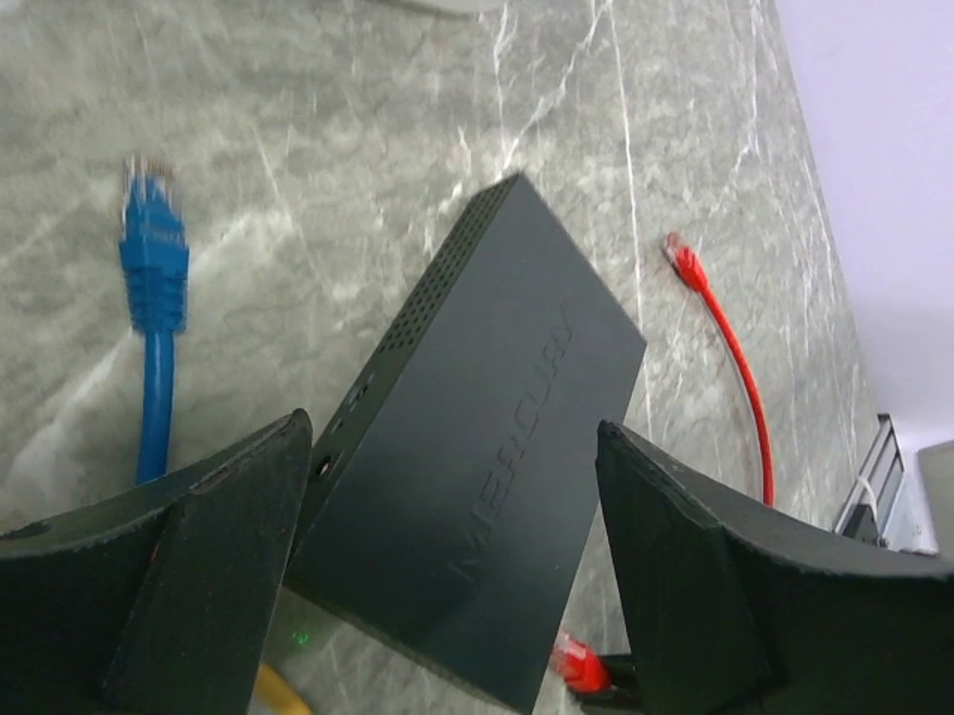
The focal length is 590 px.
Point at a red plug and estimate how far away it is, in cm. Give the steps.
Position in the image: (582, 669)
Edge pixels: (565, 679), (592, 652)
Apparent size = √((592 - 565)² + (679 - 652)²) = 38 px
True size ≈ 1.4 cm
Depth = focal length × true size / apparent size = 590 × 1.4 / 38 = 21.7 cm
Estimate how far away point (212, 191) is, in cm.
16.0
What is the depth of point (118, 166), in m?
0.145
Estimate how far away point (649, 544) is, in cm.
10.5
